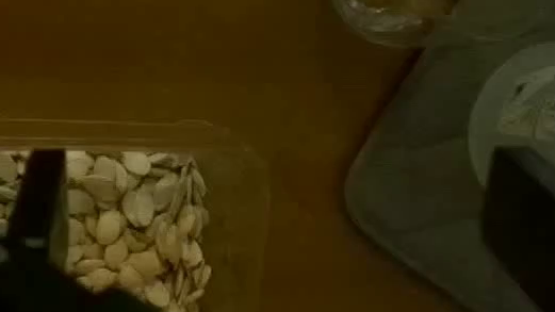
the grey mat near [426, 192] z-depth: 20 inches
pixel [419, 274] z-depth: 21 inches
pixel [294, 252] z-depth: 19 inches
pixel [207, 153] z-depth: 18 inches
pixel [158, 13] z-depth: 16 inches
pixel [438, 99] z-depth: 19 inches
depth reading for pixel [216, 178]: 18 inches
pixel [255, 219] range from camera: 19 inches
